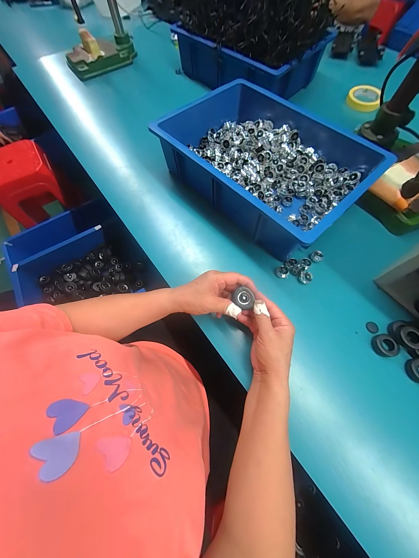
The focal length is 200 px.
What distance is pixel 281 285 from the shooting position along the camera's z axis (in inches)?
16.70

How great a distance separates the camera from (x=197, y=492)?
0.682 feet

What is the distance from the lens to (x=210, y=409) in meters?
0.472

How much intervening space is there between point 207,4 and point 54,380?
3.663ft

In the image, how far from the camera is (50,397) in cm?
17.3

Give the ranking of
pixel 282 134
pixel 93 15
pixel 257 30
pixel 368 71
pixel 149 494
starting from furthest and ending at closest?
pixel 93 15 → pixel 368 71 → pixel 257 30 → pixel 282 134 → pixel 149 494

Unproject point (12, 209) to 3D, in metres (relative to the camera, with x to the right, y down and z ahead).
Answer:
(-1.111, -0.395, 1.119)

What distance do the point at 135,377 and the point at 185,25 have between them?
1.120 meters

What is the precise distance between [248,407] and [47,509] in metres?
0.243

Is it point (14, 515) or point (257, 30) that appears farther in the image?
point (257, 30)

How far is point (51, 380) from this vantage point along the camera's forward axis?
0.606 ft

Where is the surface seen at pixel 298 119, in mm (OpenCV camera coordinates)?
(231, -415, 515)

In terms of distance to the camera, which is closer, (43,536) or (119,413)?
(43,536)

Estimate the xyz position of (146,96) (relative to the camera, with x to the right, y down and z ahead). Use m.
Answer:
(-0.283, -0.827, 0.893)

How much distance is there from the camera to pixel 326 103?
701mm

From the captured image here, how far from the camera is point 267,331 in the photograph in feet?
0.975

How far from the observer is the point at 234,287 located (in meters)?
0.341

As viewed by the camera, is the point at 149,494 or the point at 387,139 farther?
the point at 387,139

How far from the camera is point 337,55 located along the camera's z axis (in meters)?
0.855

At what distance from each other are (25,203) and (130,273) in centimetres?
148.5

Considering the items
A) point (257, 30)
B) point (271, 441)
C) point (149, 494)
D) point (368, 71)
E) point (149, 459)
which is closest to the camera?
point (149, 494)

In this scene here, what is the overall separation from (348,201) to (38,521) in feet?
1.706

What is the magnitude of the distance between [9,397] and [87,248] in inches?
25.18
